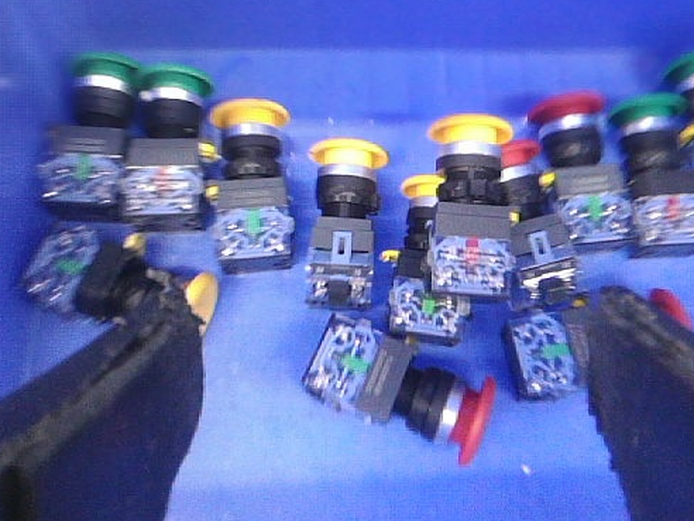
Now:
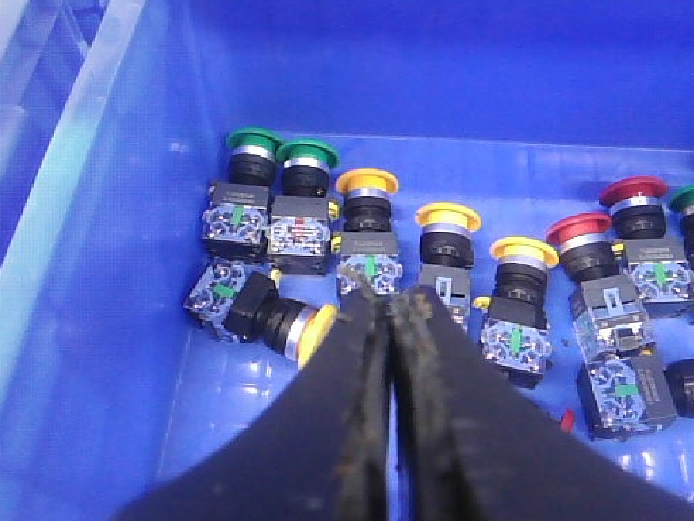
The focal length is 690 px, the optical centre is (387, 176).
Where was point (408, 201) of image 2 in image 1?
[305, 131]
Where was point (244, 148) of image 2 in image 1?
[88, 80]
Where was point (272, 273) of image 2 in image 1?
[131, 239]
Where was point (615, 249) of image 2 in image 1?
[544, 180]
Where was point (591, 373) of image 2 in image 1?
[515, 332]
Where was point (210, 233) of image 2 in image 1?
[50, 192]
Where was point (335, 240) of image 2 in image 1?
[210, 191]
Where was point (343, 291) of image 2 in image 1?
[221, 255]
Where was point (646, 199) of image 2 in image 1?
[581, 119]
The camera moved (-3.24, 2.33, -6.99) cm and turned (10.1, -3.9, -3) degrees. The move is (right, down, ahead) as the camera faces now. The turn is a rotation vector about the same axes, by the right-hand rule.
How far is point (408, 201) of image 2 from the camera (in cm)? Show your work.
Match in image 1: (305, 131)
Lens distortion: small
Without the rotation = (305, 131) rotated by (-10.1, 3.9, 3) degrees = (351, 250)
Shift in x = 351 - 408 = -57 px
Pixels from centre = 351 - 387 = -36 px
Depth = (focal length * move right - pixels from centre * move ahead) / shift = (690 * (-3.24) - (-36) * (-6.99)) / (-57) = (-2235.6 - 251.64) / (-57) = -2487.24 / (-57) = 43.6 cm
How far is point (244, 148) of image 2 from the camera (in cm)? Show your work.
Match in image 1: (88, 80)
Lens distortion: small
Without the rotation = (88, 80) rotated by (-10.1, 3.9, 3) degrees = (147, 189)
Shift in x = 147 - 244 = -97 px
Pixels from centre = 147 - 387 = -240 px
Depth = (focal length * move right - pixels from centre * move ahead) / shift = (690 * (-3.24) - (-240) * (-6.99)) / (-97) = (-2235.6 - 1677.6) / (-97) = -3913.2 / (-97) = 40.3 cm
